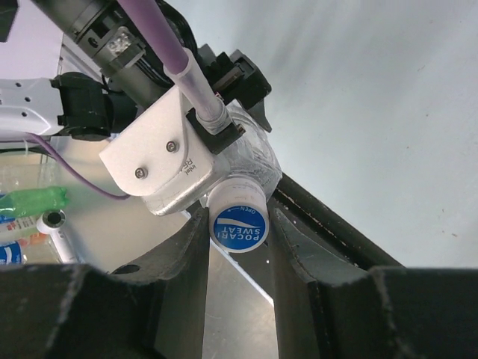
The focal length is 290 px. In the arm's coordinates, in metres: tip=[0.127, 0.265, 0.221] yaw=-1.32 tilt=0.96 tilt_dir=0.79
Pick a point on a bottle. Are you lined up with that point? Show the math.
Bottle: pixel (236, 202)
Where the gripper would land if it went straight down: (356, 179)
Gap right in the picture ≈ 0.010 m, ignoring height (the point only appears left of the landing spot because of the viewpoint)
Gap up in the picture ≈ 0.010 m, ignoring height (the point only appears below the landing spot because of the viewpoint)
Picture right, in the arm's axes = (cos(yaw), sin(yaw)) = (cos(-1.32), sin(-1.32)) = (0.248, -0.969)
Picture up, in the arm's axes = (-sin(yaw), cos(yaw)) = (0.969, 0.248)
Move = gap right × picture right + gap up × picture up = 0.010 × (0.248, -0.969) + 0.010 × (0.969, 0.248) = (0.012, -0.007) m
Target = tip + move = (0.127, 0.265) + (0.012, -0.007) = (0.139, 0.258) m
Distance to move = √(0.012² + (-0.007)²) = 0.014 m
Lined up (within 0.02 m)? 0.014 < 0.02, so yes
